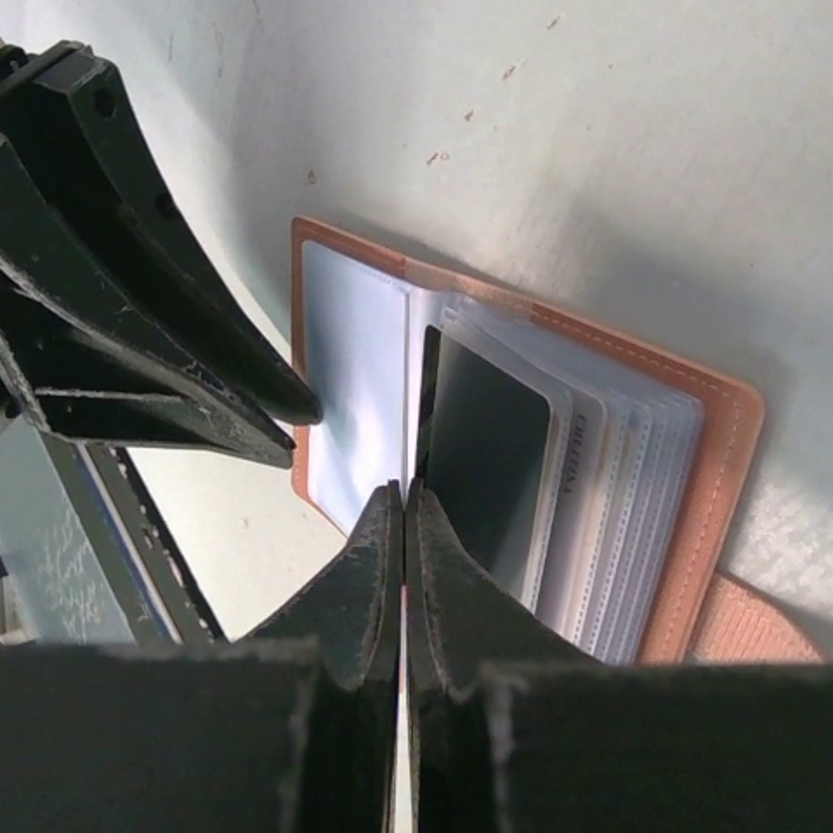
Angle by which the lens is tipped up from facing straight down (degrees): 52
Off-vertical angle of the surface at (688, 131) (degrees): 90
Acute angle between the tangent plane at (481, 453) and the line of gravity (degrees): 79
